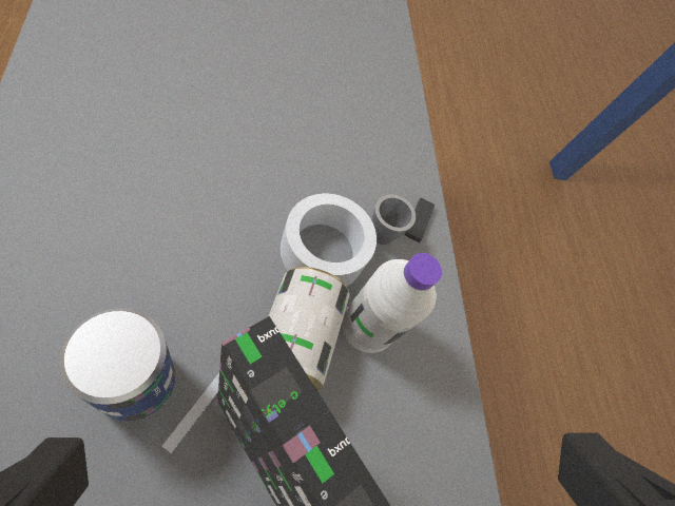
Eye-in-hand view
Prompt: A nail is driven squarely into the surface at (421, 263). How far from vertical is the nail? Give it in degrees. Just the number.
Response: 0

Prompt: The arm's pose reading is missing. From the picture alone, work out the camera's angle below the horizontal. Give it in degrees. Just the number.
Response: 60

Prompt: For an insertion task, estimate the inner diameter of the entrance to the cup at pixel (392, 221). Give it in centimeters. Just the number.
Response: 4.2

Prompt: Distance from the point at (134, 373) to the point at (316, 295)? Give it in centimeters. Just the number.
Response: 17.5

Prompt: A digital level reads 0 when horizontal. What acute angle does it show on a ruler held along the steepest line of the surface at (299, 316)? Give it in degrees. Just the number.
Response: 15

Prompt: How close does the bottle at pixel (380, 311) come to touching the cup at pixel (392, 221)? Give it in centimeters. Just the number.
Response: 7.0

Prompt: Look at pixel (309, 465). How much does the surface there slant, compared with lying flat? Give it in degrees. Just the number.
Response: 0

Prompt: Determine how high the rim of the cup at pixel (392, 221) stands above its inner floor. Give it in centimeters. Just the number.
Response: 4.9

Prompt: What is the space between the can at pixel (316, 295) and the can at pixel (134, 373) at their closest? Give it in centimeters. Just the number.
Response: 7.0

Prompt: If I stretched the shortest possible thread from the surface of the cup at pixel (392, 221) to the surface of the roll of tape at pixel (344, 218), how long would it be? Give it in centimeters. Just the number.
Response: 0.7

